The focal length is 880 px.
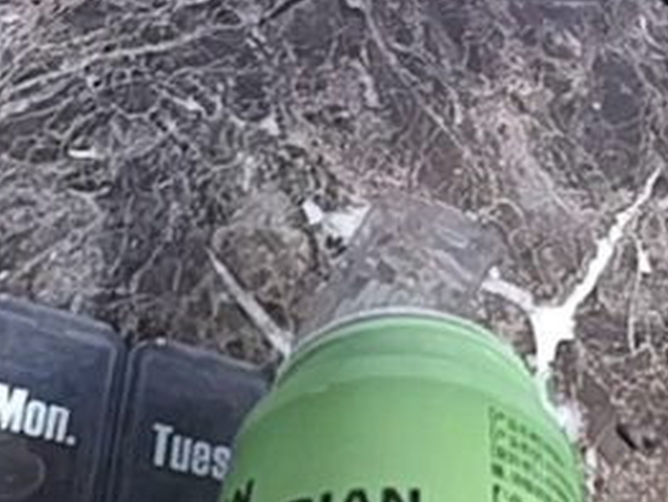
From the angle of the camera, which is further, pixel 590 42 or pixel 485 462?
pixel 590 42

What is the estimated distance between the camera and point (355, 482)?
3.49 inches

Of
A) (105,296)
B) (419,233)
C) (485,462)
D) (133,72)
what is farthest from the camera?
(419,233)

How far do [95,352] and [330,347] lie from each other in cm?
5.0

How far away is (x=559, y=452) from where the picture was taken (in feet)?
0.341

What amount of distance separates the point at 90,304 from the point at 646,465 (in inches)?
6.32

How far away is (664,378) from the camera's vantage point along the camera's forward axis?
255 mm

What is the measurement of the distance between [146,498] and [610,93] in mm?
237

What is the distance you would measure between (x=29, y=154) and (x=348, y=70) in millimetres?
96

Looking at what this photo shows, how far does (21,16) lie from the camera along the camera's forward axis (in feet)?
0.630

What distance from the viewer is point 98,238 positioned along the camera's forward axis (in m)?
0.178

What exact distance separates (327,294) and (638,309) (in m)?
0.113

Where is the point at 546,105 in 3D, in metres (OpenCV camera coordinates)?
(0.070, -0.049, 0.282)

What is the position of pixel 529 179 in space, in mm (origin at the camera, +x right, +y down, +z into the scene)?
(58, -22, 259)

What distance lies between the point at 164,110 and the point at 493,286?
0.097 metres

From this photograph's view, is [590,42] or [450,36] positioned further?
[590,42]

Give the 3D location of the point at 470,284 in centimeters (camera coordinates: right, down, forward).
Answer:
(3.6, 0.8, 22.7)

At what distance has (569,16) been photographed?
31.7 cm

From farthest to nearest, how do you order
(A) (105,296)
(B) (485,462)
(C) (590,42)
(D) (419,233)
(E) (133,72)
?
1. (C) (590,42)
2. (D) (419,233)
3. (E) (133,72)
4. (A) (105,296)
5. (B) (485,462)

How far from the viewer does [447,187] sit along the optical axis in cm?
23.9

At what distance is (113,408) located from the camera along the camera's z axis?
0.461 feet

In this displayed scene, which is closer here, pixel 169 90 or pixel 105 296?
pixel 105 296

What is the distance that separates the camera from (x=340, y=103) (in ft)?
0.761
